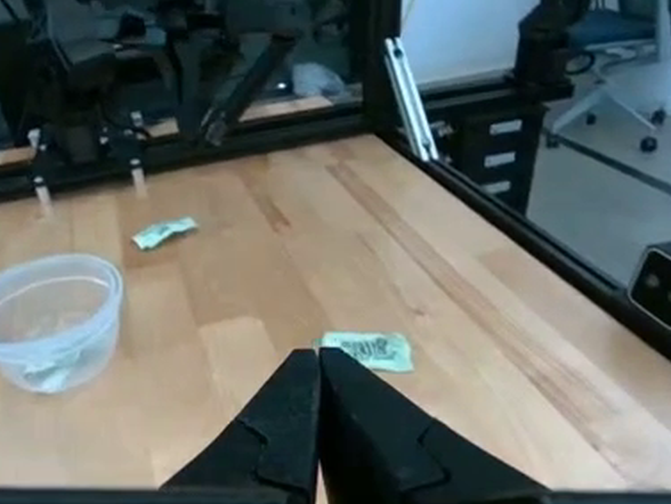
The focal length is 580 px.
Does the camera see the spot at pixel (613,27) at a greater distance than the spot at pixel (381,321)? Reply YES or NO.
Answer: YES
Give the depth of the spot at pixel (289,431) relative to the camera. (in centimeters) Just the number.
Answer: 7.1
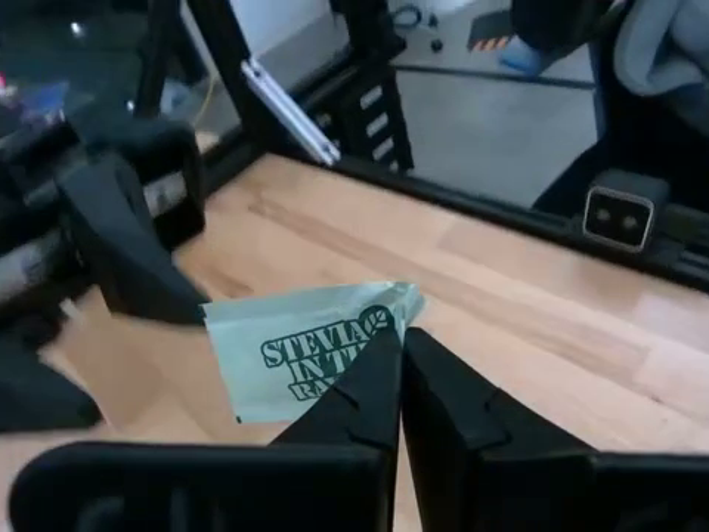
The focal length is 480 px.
Does the camera see the spot at pixel (451,49) at a greater distance than the spot at pixel (559,130)? Reply YES or NO.
Answer: YES
Give the depth of the spot at pixel (550,256) relative to the camera. (in centimeters) Just the number.
Answer: 37.8
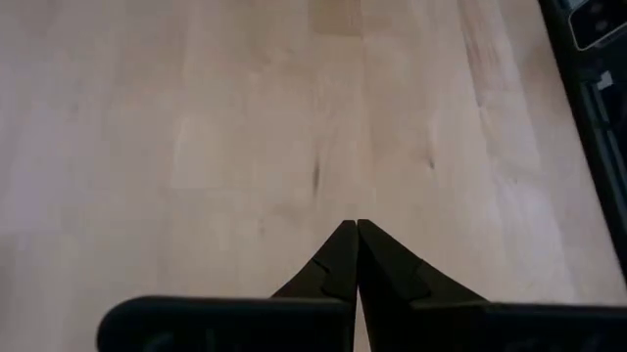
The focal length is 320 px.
Does the camera see the spot at pixel (217,186) at a greater distance than the spot at pixel (425,275)? Reply YES or NO.
Answer: YES
Give the depth of the spot at pixel (392,262) relative to the camera. (in centimeters) Just the number.
Answer: 7.2
